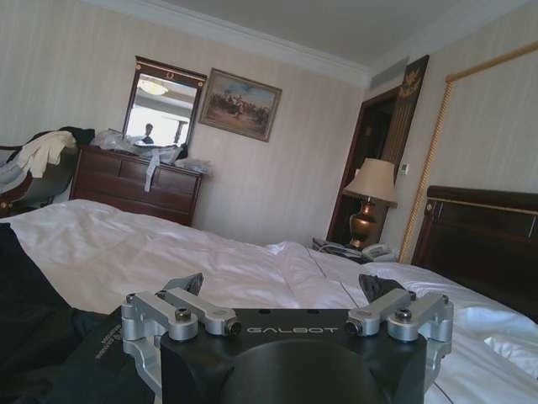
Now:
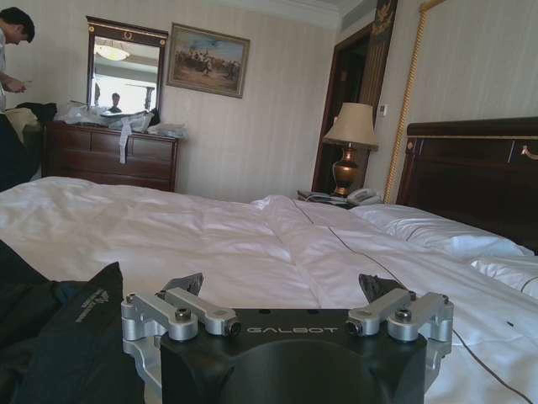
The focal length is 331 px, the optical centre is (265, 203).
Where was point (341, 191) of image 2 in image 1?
[356, 244]
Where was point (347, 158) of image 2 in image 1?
[365, 212]
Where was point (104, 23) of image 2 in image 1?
[151, 63]
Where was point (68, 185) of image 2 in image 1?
[95, 210]
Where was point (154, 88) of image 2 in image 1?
[186, 123]
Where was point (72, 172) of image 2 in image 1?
[98, 195]
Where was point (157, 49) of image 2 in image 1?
[195, 89]
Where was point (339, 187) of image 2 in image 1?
[354, 239]
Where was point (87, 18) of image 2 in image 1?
[137, 57]
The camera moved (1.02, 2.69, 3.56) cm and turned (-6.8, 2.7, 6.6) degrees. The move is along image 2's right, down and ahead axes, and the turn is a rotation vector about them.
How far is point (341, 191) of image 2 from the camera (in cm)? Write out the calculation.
Same point in image 1: (356, 244)
Lens distortion: small
With the camera's turn undone = (356, 244) rotated by (6.8, -2.7, -6.6) degrees = (341, 195)
Shift in y = 195 - 191 = 4 px, too small to triangulate
Estimated depth ~ 265.4 cm
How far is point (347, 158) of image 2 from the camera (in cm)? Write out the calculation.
Same point in image 1: (365, 212)
Lens distortion: small
With the camera's turn undone = (365, 212) rotated by (6.8, -2.7, -6.6) degrees = (347, 162)
Shift in y = 162 - 158 = 4 px, too small to triangulate
Estimated depth ~ 261.5 cm
